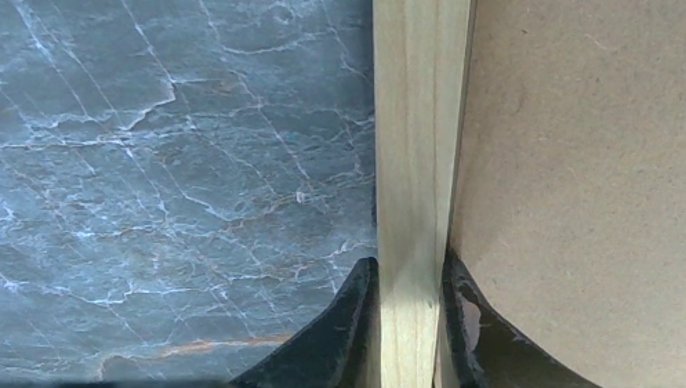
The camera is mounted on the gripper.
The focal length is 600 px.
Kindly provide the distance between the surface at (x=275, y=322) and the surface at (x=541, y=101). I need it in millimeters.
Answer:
Approximately 113 millimeters.
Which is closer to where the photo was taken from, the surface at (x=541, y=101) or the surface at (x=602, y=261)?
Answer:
The surface at (x=541, y=101).
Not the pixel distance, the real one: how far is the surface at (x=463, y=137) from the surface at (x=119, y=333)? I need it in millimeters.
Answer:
Approximately 139 millimeters.
